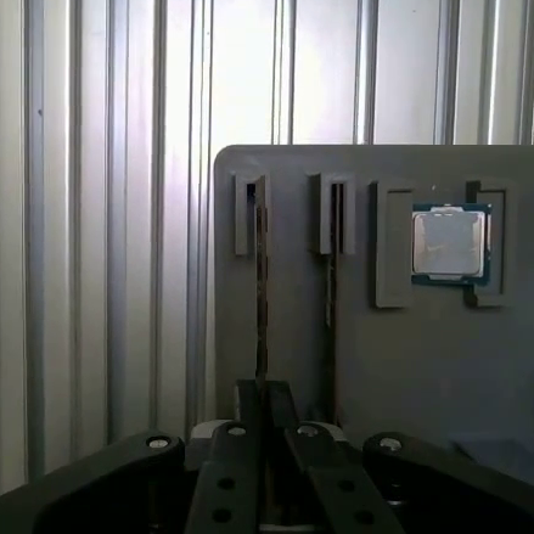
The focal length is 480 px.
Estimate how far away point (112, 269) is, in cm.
23.2
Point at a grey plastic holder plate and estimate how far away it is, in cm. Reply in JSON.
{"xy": [440, 363], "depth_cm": 23.1}
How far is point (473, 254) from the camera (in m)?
0.217
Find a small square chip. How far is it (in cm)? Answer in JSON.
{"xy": [451, 254], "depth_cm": 21.9}
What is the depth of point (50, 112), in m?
0.226
